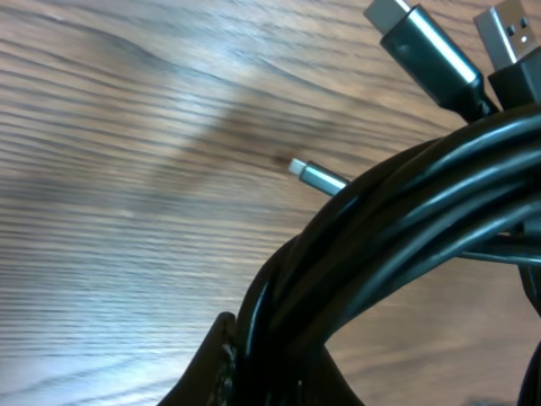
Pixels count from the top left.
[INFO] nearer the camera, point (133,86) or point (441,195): Point (441,195).
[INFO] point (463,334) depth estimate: 27.8 centimetres.
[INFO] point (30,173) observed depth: 16.0 centimetres.
